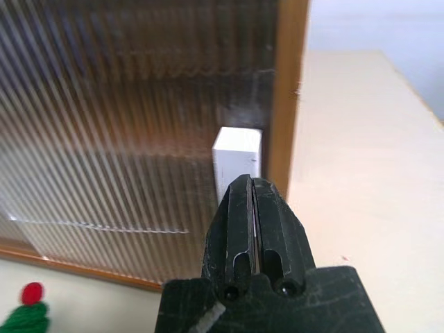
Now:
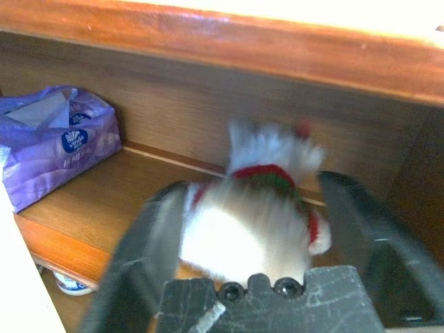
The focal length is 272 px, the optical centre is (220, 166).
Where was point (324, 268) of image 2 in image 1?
on the gripper
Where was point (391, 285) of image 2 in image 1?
on the gripper
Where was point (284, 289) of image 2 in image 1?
on the gripper
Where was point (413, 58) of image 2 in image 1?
out of view
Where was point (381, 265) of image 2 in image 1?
on the gripper
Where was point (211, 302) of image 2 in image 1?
on the gripper
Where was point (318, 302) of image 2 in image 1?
on the gripper
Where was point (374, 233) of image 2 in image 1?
on the gripper
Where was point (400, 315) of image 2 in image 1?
on the gripper
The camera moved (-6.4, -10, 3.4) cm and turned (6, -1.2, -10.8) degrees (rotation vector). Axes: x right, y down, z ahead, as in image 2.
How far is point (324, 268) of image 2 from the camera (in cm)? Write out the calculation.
In image 1: it moves with the camera, so can't triangulate
Estimated depth ~ 6.4 cm
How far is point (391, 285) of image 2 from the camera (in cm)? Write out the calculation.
In image 1: it moves with the camera, so can't triangulate
Estimated depth ~ 6.8 cm
